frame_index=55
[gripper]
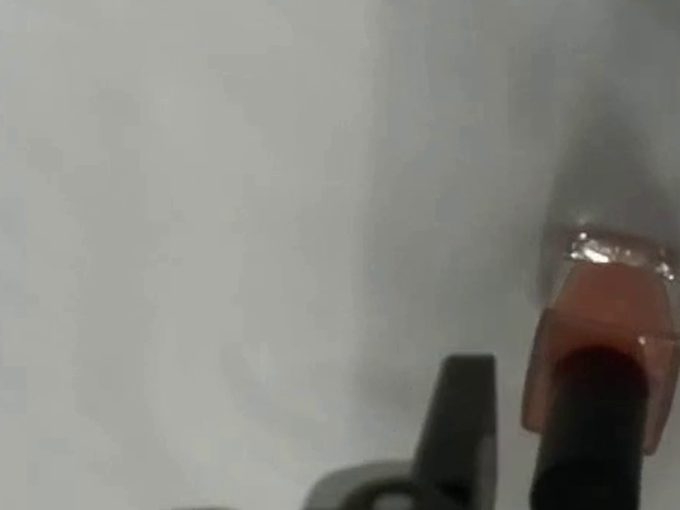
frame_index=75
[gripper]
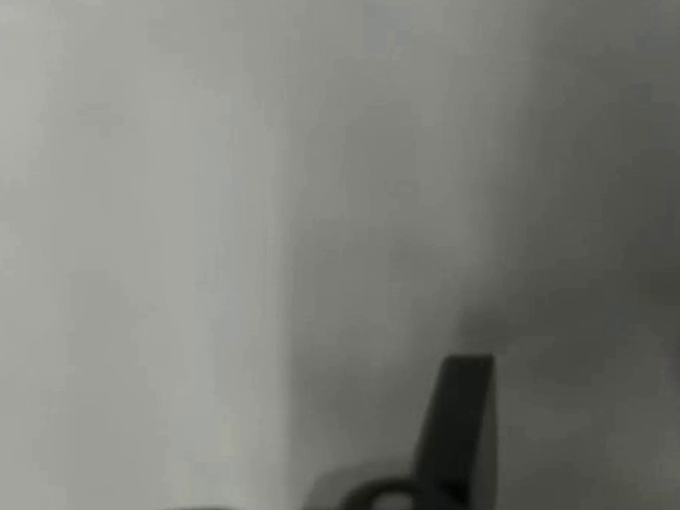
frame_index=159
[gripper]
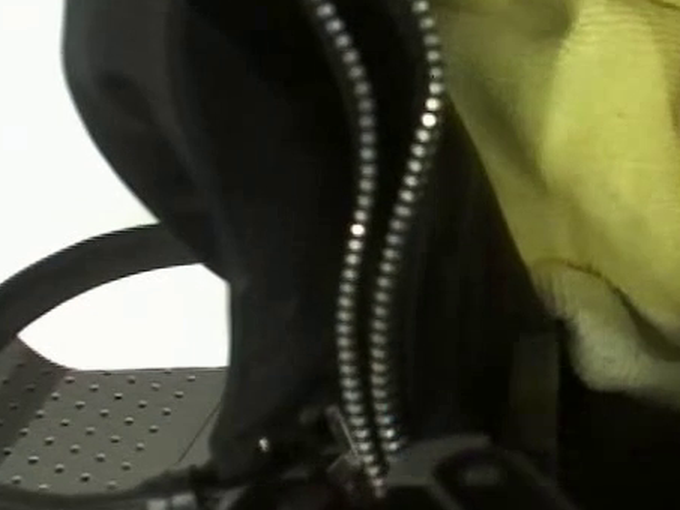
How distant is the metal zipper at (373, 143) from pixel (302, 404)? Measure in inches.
2.0 inches
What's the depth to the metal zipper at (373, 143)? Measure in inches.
5.7 inches
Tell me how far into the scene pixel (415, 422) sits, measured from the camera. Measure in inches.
6.5 inches
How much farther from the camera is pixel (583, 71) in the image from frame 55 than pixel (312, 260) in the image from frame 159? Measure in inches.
2.4 inches
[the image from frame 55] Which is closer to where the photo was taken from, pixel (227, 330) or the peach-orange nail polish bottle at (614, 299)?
the peach-orange nail polish bottle at (614, 299)
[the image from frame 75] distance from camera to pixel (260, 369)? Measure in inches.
7.2 inches
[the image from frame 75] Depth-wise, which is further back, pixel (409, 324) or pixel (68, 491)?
pixel (68, 491)
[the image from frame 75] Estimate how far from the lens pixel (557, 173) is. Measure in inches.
6.3 inches
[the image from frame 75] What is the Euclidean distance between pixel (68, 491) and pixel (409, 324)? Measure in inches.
2.7 inches
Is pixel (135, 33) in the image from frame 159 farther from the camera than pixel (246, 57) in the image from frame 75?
no
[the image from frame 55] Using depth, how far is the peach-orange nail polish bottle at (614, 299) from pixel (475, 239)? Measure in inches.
1.6 inches
